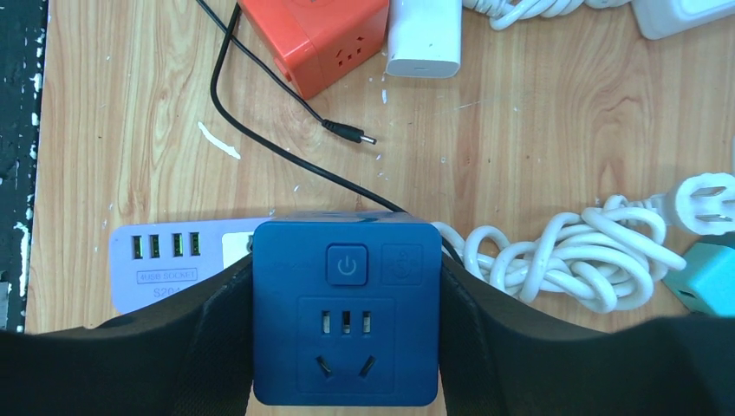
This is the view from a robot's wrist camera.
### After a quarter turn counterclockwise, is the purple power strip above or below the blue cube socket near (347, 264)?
below

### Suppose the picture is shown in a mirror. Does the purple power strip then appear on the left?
no

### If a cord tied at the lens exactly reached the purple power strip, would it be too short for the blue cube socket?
no

